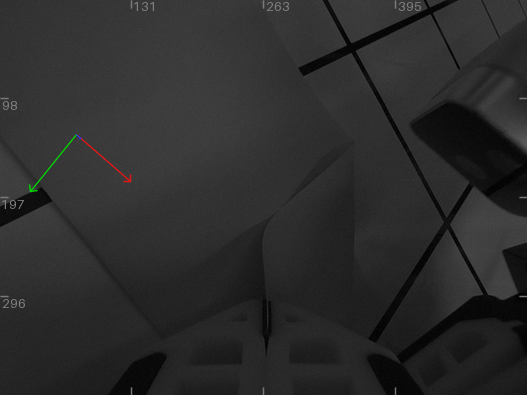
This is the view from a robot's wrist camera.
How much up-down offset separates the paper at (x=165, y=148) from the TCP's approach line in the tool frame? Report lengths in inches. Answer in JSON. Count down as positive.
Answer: {"down_in": -1.7}
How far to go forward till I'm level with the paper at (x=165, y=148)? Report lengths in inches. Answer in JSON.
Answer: {"value_in": 0.9}
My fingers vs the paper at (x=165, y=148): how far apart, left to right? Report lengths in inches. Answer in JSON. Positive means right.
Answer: {"right_in": -1.2}
